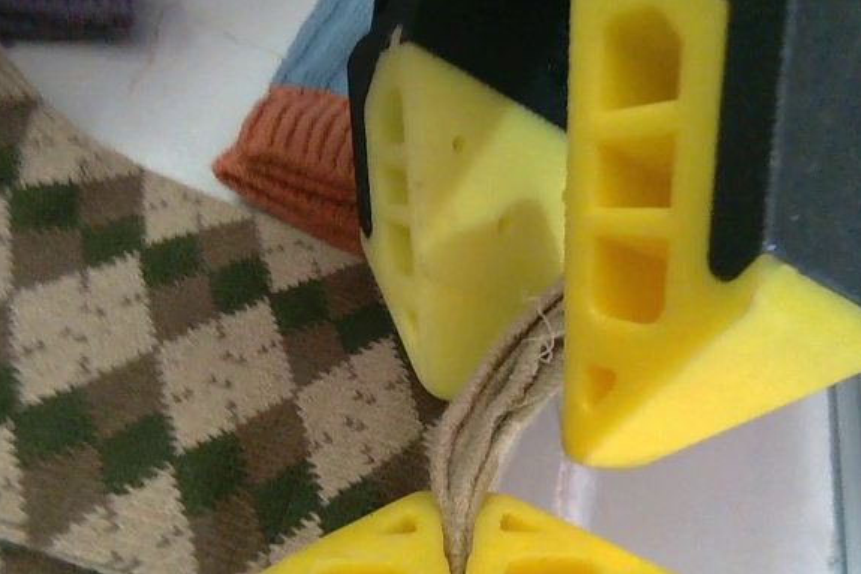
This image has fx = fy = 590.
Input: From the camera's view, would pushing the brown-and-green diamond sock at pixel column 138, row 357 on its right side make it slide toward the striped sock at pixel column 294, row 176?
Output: no
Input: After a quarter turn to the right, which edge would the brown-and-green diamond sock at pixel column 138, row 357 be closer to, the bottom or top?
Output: top
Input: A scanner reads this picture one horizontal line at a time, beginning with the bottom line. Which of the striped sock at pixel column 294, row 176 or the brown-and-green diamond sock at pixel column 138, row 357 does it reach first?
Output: the brown-and-green diamond sock
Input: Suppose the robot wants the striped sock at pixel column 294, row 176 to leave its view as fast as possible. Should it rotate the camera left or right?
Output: right
